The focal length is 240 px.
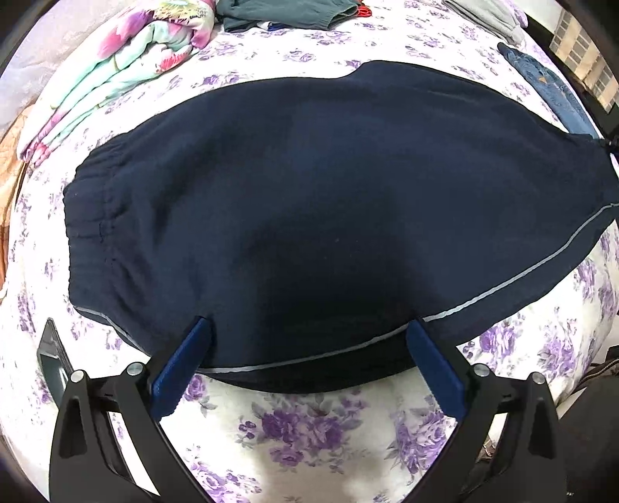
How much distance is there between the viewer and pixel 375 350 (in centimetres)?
11.2

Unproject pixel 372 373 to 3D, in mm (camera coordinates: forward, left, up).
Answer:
(112, -34, -63)

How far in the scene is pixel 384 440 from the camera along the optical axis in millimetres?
103

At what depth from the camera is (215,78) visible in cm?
19.7

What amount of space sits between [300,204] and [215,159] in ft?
0.185

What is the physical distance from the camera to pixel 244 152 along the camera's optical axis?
12.4 centimetres

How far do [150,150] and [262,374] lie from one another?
0.473ft

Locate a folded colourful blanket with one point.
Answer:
(128, 65)

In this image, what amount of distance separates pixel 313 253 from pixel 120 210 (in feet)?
0.393

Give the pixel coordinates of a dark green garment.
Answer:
(286, 14)

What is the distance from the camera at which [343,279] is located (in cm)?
11.5

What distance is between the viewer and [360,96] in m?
0.141

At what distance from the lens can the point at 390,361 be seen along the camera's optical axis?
0.113 m

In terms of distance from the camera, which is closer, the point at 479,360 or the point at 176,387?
the point at 176,387

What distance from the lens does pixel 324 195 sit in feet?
0.396

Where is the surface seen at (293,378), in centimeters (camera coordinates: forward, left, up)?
(11.1, 0.8, -6.3)

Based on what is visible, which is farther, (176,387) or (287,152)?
(287,152)

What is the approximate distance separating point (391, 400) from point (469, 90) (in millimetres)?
298

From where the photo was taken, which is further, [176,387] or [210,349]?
[210,349]
